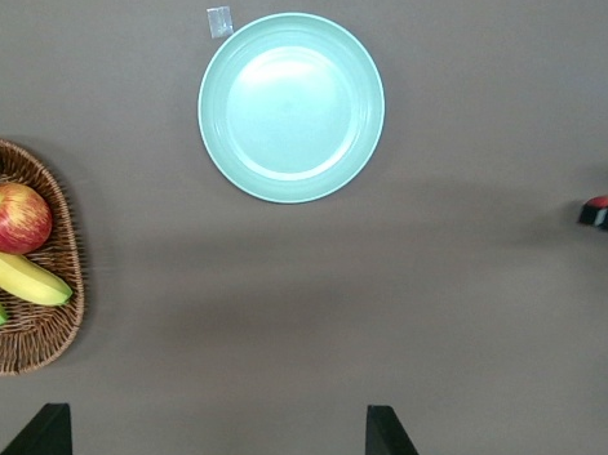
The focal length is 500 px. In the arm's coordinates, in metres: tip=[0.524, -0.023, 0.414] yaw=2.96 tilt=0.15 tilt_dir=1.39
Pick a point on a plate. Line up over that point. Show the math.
Plate: at (291, 106)
Spot straight below the gripper: (242, 196)
Offset right in the picture ≈ 0.056 m
Offset up in the picture ≈ 0.099 m
Picture right, in the arm's axes = (cos(yaw), sin(yaw)) = (cos(2.96), sin(2.96)) = (-0.984, 0.181)
Picture up, in the arm's axes = (-sin(yaw), cos(yaw)) = (-0.181, -0.984)
Move = offset right × picture right + offset up × picture up = 0.056 × (-0.984, 0.181) + 0.099 × (-0.181, -0.984) = (-0.073, -0.087) m
New position = tip + move = (0.524, -0.023) + (-0.073, -0.087) = (0.451, -0.110) m
Length of the move = √((-0.073)² + (-0.087)²) = 0.114 m
Lined up before the move (within 0.02 m)? 0.114 ≥ 0.02, so no
